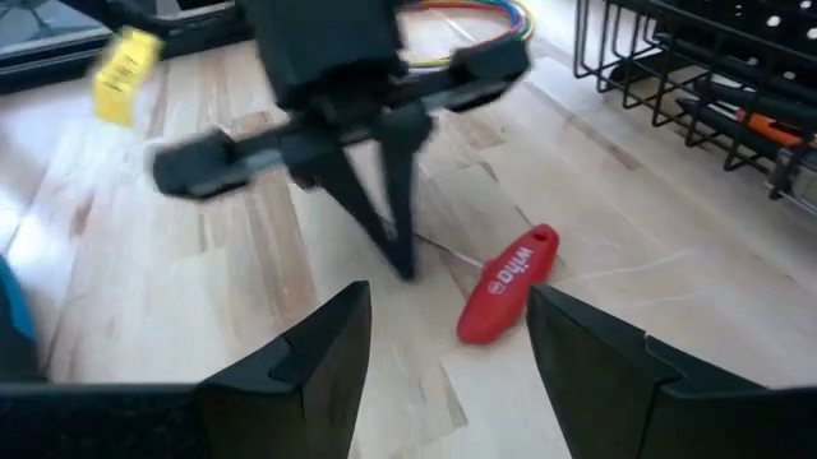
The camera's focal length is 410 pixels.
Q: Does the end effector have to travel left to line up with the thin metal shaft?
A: No.
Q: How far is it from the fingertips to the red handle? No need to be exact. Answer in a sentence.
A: The straight-line distance between the gripper tips and the red handle is 0.09 metres.
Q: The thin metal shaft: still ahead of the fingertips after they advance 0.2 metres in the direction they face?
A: No.
